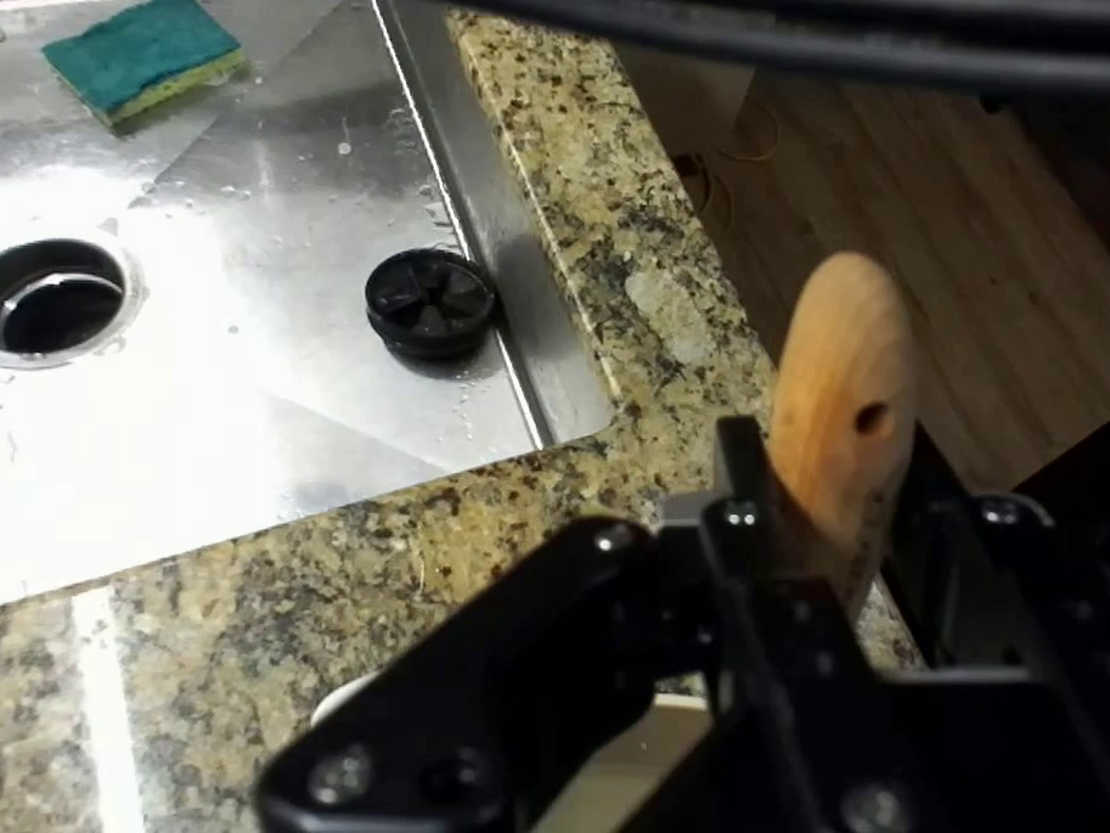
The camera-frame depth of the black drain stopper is sixty-one centimetres.
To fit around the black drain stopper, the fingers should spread eight centimetres.
